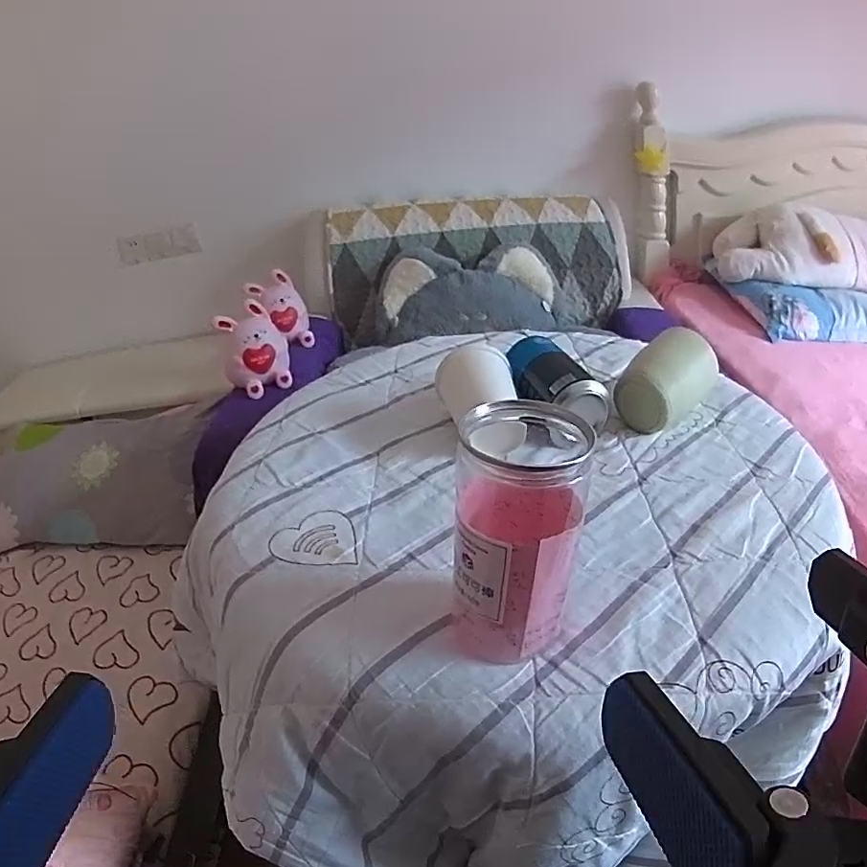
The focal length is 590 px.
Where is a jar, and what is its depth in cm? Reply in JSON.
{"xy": [523, 496], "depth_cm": 25.9}
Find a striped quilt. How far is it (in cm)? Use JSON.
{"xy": [396, 764], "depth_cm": 32.8}
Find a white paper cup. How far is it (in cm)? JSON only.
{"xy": [475, 371], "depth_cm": 49.4}
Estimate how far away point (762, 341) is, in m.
0.951
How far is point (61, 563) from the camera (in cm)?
115.9
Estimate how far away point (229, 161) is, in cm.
132.3
